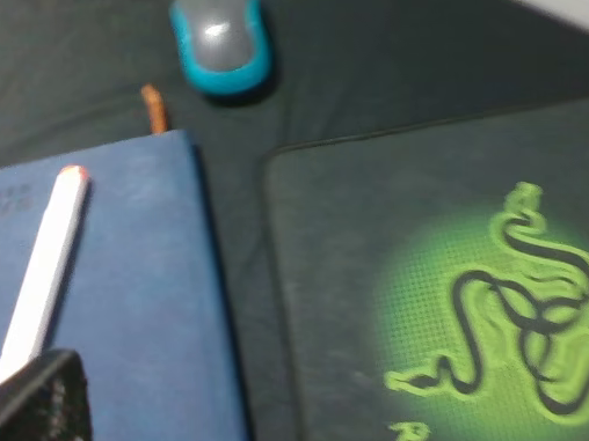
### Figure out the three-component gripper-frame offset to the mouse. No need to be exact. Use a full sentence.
The displacement from the fingertips to the mouse in the end-effector frame is 7 centimeters left, 0 centimeters up and 37 centimeters forward.

